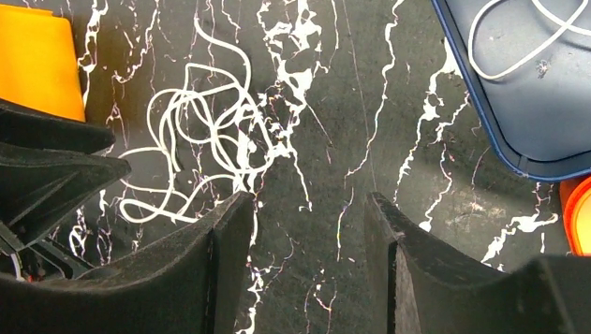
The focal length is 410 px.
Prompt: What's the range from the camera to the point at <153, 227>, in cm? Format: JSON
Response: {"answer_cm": 37.8}

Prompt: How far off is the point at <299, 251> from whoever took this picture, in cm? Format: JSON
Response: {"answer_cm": 29.6}

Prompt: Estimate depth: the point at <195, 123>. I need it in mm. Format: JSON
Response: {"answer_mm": 328}

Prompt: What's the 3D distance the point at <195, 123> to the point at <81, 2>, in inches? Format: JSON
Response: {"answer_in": 6.8}

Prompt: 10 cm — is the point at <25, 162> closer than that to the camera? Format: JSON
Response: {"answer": false}

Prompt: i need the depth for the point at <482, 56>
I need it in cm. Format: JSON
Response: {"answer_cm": 20.6}

